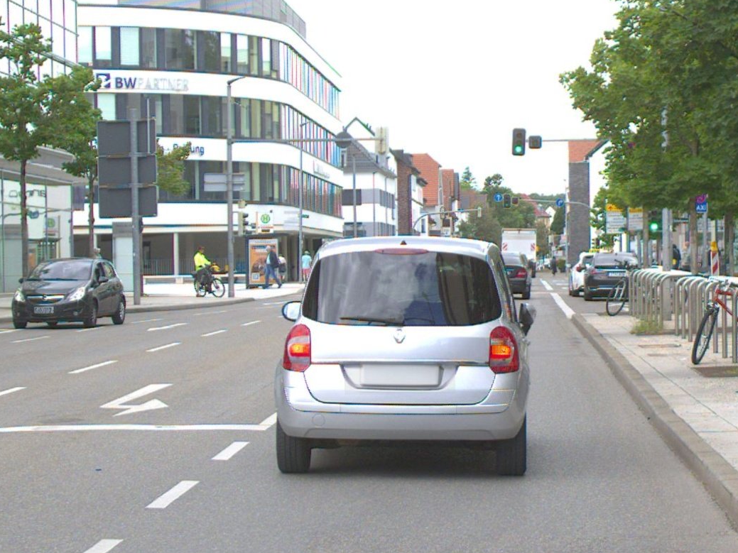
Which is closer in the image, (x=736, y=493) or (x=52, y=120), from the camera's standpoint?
(x=736, y=493)

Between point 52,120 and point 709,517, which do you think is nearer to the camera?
point 709,517

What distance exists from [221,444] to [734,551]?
251 inches

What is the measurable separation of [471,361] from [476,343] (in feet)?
0.43

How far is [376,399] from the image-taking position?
15051mm

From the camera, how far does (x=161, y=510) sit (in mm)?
13573

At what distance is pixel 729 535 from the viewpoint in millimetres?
12617

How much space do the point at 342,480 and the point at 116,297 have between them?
3541cm

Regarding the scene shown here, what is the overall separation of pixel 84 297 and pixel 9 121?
16.8 metres

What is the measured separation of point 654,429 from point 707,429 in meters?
1.48

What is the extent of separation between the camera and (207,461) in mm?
16335

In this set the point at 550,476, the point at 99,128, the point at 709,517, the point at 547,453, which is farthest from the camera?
the point at 99,128

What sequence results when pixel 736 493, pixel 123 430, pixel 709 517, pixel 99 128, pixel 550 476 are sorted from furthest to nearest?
pixel 99 128 > pixel 123 430 > pixel 550 476 > pixel 736 493 > pixel 709 517

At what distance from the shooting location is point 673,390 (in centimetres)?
2265

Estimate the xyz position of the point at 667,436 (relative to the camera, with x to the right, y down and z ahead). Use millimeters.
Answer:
(2304, 1234, 18779)

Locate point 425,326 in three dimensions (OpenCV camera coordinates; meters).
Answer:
(0.35, 0.31, 15.18)

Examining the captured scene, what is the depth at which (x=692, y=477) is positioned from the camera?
15.7 meters

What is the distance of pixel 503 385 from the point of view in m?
15.1

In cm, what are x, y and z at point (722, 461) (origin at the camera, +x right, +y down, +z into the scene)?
(226, 118, 1554)

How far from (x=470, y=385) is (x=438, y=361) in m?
0.26

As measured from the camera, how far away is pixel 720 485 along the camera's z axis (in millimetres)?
15039

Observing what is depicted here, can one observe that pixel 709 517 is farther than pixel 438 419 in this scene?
No

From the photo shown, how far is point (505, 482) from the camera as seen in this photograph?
15.2 m
